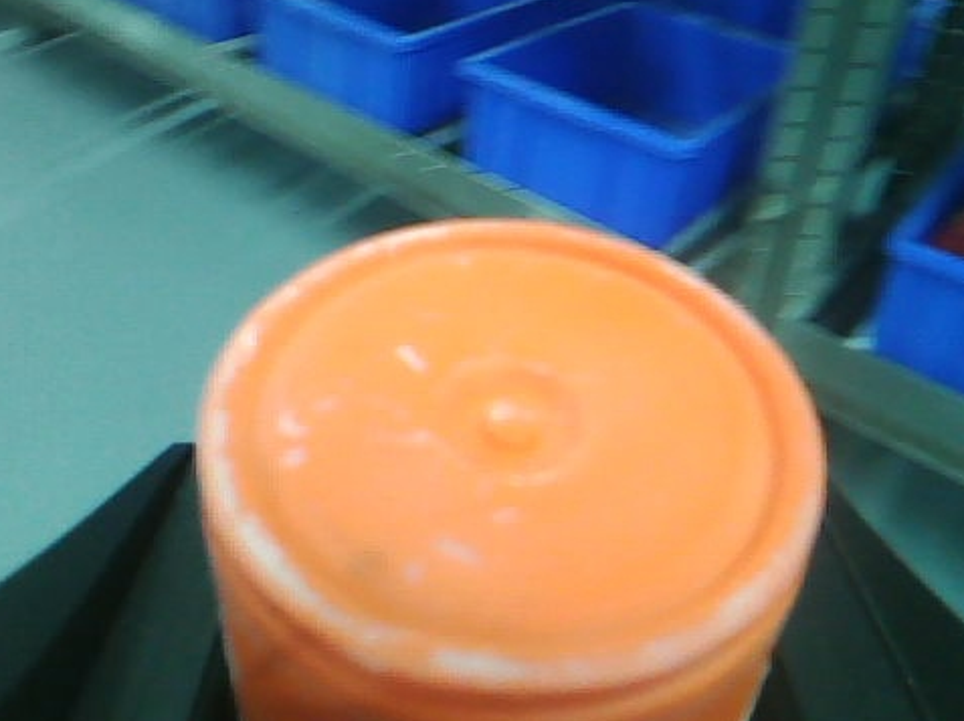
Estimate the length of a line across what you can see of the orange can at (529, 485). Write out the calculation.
True size ≈ 5.1 cm
Edge pixels: (203, 485), (823, 485)
Size in the image = 823 - 203 = 620 px
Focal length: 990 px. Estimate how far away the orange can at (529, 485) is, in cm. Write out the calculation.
Distance = focal length · true size / size in the image = 990 · 5.1 / 620 = 8.1 cm
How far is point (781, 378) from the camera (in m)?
0.091
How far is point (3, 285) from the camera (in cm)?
172.0
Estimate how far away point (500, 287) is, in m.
0.097
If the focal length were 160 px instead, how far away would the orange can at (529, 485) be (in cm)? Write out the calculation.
Distance = focal length · true size / size in the image = 160 · 5.1 / 620 = 1.3 cm
